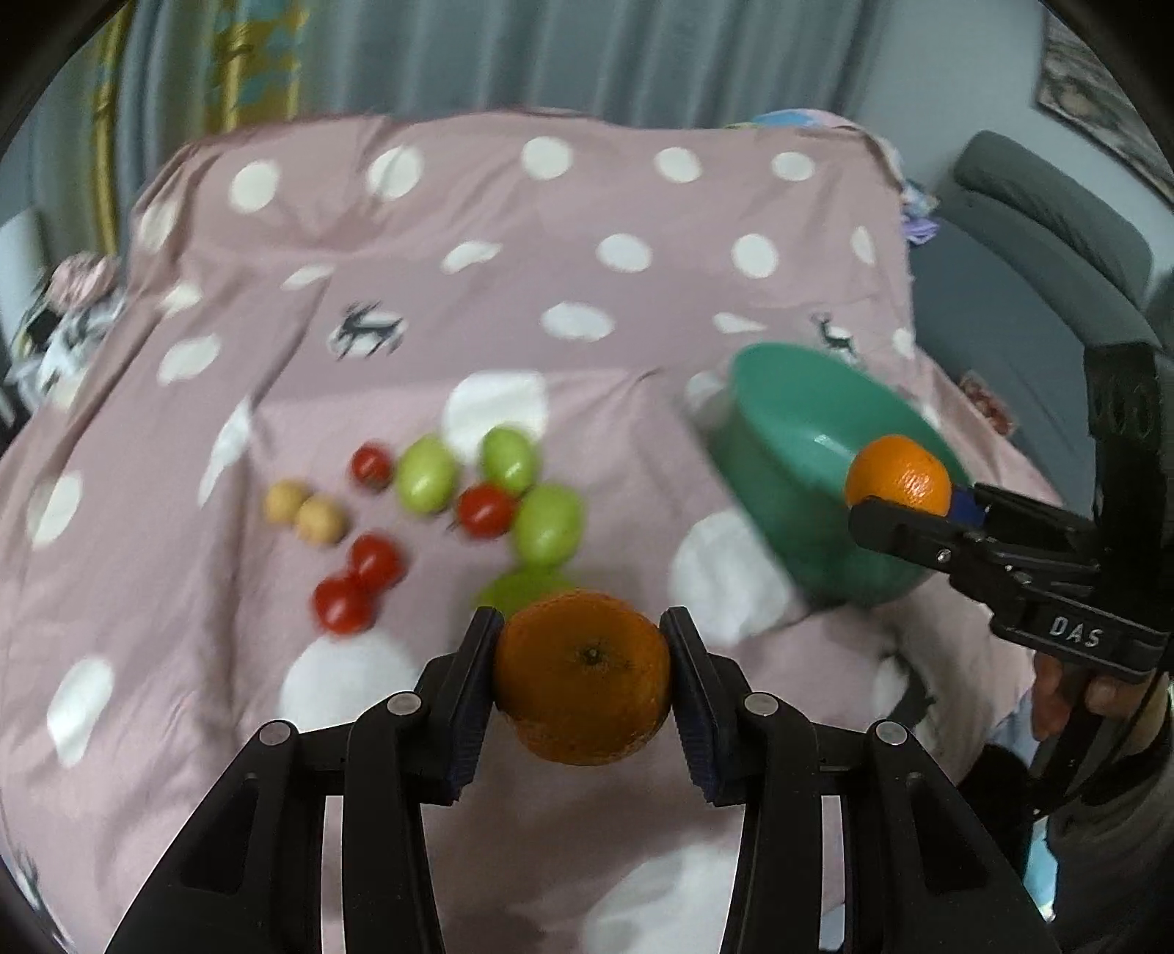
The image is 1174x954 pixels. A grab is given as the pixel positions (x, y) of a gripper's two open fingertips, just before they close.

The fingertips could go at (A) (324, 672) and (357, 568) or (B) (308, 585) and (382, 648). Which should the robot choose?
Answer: B

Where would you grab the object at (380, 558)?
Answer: [[312, 638], [405, 544]]

